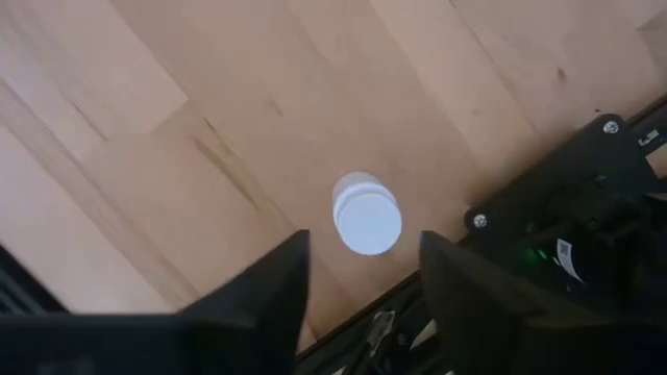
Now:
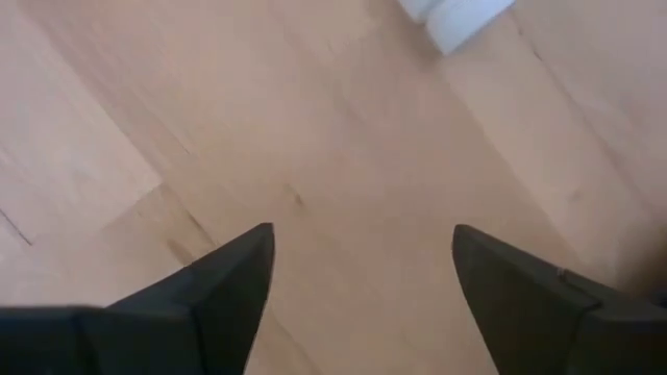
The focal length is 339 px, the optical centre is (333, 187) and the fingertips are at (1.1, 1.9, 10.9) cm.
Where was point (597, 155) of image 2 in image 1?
[494, 80]
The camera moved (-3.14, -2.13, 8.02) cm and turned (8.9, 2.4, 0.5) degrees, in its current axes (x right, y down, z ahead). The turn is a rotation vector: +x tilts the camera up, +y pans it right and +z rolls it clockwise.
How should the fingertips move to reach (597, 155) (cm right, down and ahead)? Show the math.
In image 1: (494, 80)
Lens distortion: small
Without the rotation = (494, 80) rotated by (-8.9, -2.4, -0.5) degrees = (471, 136)
Disparity in x = 471 − 597 = -126 px
Pixels from centre = 471 − 333 = 138 px
Depth = (focal length × move right − pixels from centre × move ahead) ÷ disparity = (339 × (-3.14) − 138 × 8.02) ÷ (-126) = (-1064.46 − 1106.76) ÷ (-126) = -2171.22 ÷ (-126) = 17.2 cm
Right of the camera ≈ 13.6 cm
Down from the camera ≈ -1.6 cm
Offset = (right, down, depth) − fingertips = (13.6, -1.6, 17.2) − (1.1, 1.9, 10.9) = (12.5, -3.5, 6.3) cm
Between the fingers? no
